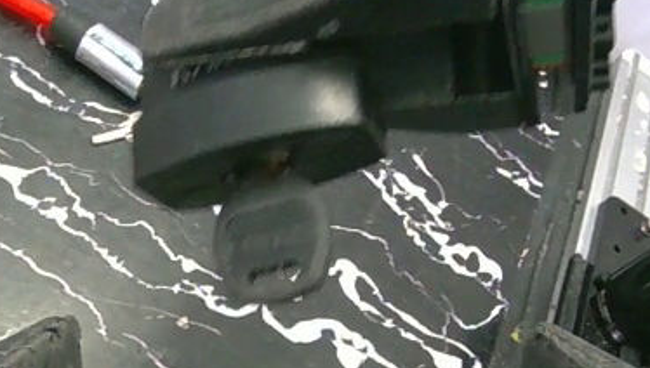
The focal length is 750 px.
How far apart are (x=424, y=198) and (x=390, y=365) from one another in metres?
0.123

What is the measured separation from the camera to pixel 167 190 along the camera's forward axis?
171 millimetres

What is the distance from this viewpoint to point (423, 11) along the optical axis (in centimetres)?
14.7

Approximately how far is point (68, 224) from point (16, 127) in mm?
61

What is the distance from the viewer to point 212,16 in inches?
6.43

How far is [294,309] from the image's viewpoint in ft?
1.293

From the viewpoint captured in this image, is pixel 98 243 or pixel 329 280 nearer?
pixel 98 243

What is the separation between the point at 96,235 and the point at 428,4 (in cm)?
26.7

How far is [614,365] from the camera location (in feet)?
0.377

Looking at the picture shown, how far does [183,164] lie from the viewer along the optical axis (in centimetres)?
16.3

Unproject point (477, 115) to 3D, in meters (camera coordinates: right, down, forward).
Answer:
(0.037, -0.017, 0.188)

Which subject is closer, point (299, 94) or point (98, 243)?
point (299, 94)

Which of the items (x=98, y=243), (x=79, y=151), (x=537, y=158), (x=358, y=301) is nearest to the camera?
(x=98, y=243)

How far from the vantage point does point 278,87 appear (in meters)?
0.159

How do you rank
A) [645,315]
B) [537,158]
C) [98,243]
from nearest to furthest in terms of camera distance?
[98,243]
[645,315]
[537,158]

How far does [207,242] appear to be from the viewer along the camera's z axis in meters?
0.394

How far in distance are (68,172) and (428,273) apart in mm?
212

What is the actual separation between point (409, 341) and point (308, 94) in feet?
0.928

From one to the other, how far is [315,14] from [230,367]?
0.809 ft

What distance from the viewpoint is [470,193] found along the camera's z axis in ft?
1.654

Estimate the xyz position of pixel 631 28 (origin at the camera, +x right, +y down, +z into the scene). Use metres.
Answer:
(0.282, -0.142, 0.709)

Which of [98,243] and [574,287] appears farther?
[574,287]

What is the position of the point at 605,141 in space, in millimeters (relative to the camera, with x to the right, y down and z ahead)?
(224, -33, 609)
